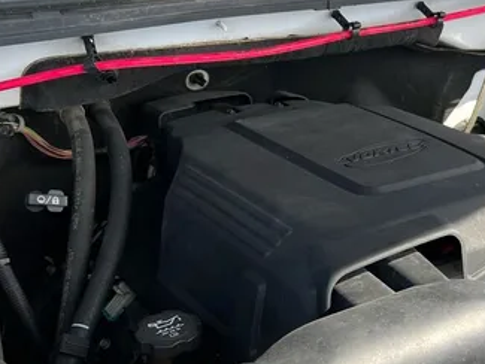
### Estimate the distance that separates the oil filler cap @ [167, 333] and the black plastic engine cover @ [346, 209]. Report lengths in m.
0.207 m

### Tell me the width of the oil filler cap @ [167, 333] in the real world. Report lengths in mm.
59 mm

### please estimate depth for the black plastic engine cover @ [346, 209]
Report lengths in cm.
140.3 cm

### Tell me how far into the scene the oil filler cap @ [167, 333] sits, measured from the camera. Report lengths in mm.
1354 mm

